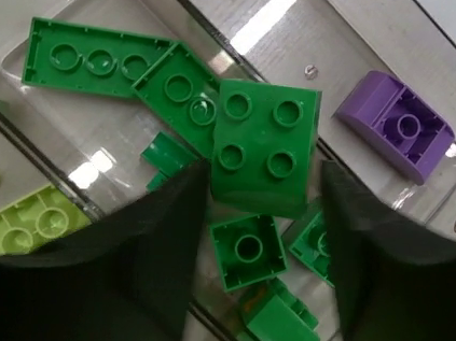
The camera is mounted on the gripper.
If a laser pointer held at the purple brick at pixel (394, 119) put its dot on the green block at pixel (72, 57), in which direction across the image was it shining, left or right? left
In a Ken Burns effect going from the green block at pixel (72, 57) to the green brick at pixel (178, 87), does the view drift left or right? right
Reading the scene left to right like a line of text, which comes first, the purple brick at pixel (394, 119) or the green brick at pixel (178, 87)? the green brick
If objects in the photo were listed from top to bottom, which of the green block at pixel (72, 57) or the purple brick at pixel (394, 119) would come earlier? the green block
